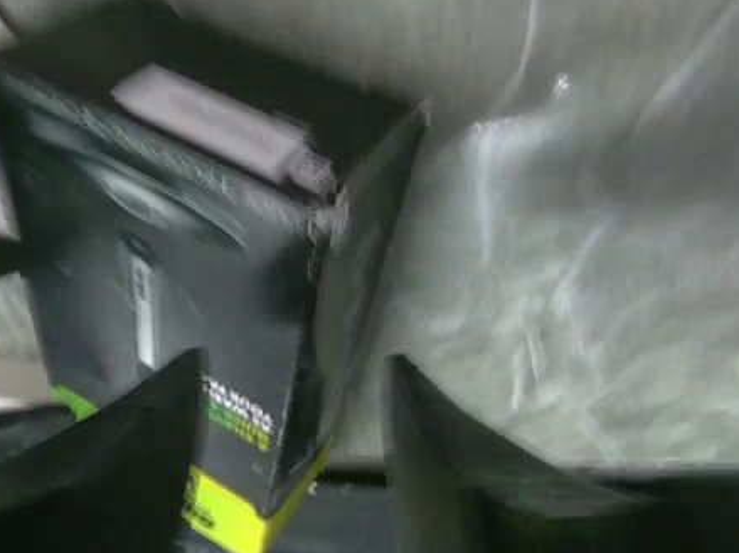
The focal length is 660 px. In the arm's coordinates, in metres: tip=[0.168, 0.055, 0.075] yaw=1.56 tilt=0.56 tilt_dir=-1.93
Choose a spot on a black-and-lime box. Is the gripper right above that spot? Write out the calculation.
Black-and-lime box: pixel (207, 185)
Spot straight below the gripper: (324, 328)
Offset right in the image ≈ -0.022 m
Offset up in the image ≈ 0.038 m
Image right, in the arm's axes = (cos(yaw), sin(yaw)) = (cos(1.56), sin(1.56)) = (0.011, 1.000)
Image up, in the arm's axes = (-sin(yaw), cos(yaw)) = (-1.000, 0.011)
Move = offset right × image right + offset up × image up = -0.022 × (0.011, 1.000) + 0.038 × (-1.000, 0.011) = (-0.038, -0.022) m
New position = tip + move = (0.168, 0.055) + (-0.038, -0.022) = (0.130, 0.033) m
Length of the move = √((-0.038)² + (-0.022)²) = 0.044 m
Lined up (within 0.02 m)? 0.044 ≥ 0.02, so no
